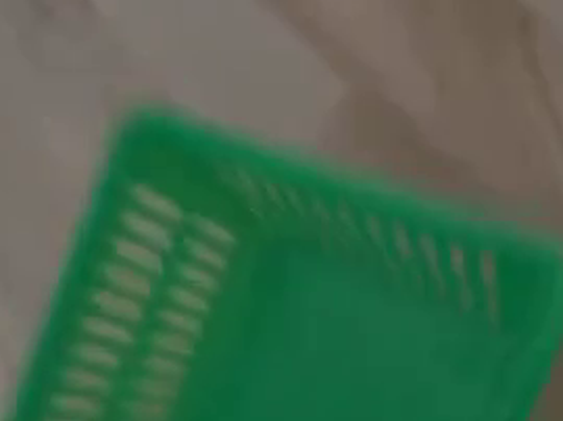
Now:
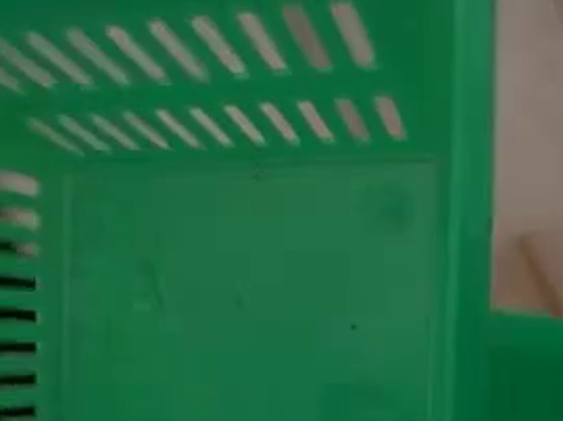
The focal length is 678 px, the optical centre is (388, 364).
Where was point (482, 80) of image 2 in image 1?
moved
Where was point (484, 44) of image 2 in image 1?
moved
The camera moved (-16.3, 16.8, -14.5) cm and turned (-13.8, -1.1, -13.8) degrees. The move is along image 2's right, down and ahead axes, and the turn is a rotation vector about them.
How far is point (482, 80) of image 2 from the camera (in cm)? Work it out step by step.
Same point in image 1: it moved, so can't triangulate
Estimated depth: about 8.3 cm
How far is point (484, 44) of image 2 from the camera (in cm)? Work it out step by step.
Same point in image 1: it moved, so can't triangulate
Estimated depth: about 8.2 cm
